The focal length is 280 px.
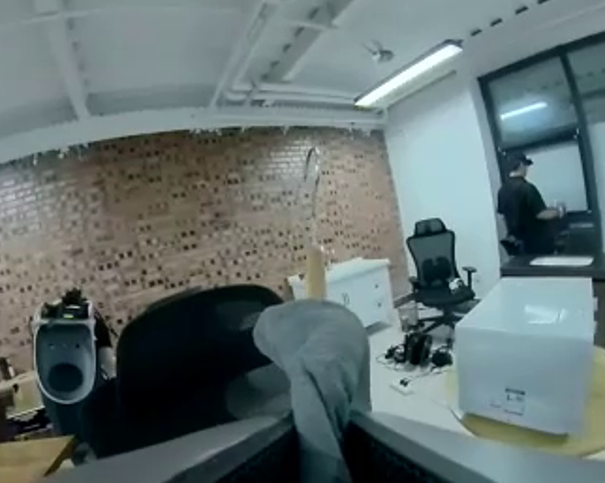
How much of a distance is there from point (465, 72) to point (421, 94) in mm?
598

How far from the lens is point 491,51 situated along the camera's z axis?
7.752ft

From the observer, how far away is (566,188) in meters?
2.15

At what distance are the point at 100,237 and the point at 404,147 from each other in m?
3.50

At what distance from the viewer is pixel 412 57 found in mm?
2647

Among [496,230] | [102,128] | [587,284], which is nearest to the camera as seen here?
[587,284]

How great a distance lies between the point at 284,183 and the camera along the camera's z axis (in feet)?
9.94

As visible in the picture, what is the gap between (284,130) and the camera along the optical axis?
3.09m

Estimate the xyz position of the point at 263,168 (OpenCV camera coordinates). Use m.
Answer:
(-0.401, -0.763, 2.938)

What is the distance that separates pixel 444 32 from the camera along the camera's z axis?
88.85 inches

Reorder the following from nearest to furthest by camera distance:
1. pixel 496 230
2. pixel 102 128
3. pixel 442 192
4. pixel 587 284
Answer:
pixel 587 284 → pixel 102 128 → pixel 496 230 → pixel 442 192

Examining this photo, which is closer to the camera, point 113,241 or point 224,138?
point 113,241

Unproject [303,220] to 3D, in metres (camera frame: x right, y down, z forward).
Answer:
(0.007, -0.228, 3.103)

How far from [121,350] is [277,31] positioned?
101.19 inches

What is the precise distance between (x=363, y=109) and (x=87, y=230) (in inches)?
131.83

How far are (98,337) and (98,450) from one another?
5.898 feet

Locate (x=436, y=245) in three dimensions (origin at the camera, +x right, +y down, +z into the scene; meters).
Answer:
(1.390, 0.017, 2.760)

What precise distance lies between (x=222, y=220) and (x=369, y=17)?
2.20 metres

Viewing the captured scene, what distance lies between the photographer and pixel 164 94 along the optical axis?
2.54 metres

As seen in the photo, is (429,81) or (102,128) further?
(429,81)

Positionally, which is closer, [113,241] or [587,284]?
[587,284]

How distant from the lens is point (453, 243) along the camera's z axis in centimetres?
270.7

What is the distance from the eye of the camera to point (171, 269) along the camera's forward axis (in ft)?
8.04
